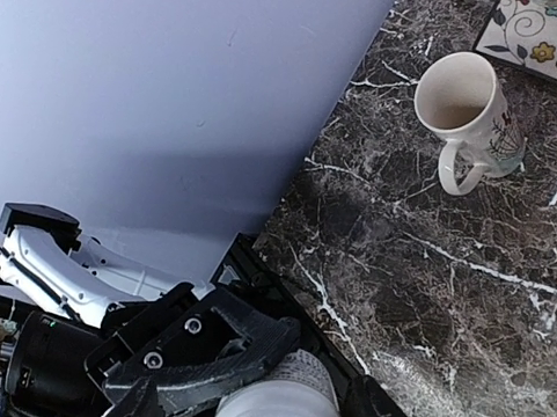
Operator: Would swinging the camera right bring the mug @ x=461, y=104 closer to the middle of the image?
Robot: Yes
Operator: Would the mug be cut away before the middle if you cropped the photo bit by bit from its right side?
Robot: Yes
